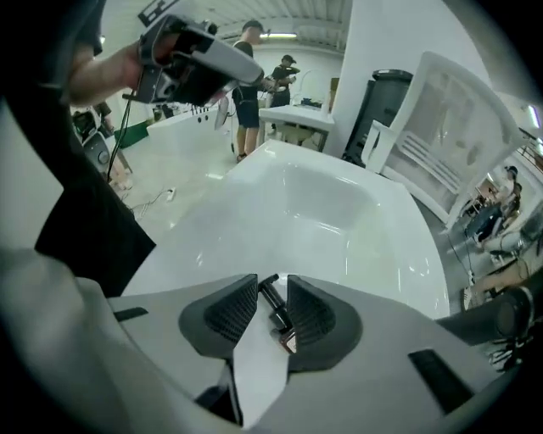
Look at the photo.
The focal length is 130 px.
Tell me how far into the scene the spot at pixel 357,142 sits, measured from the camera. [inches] 39.4in
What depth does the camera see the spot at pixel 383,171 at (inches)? 15.4in
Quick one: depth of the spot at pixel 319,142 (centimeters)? 75.3cm
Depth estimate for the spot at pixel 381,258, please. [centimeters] 16.2cm
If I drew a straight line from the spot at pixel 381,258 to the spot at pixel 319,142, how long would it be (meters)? 0.806m
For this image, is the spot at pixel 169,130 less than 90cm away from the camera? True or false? false
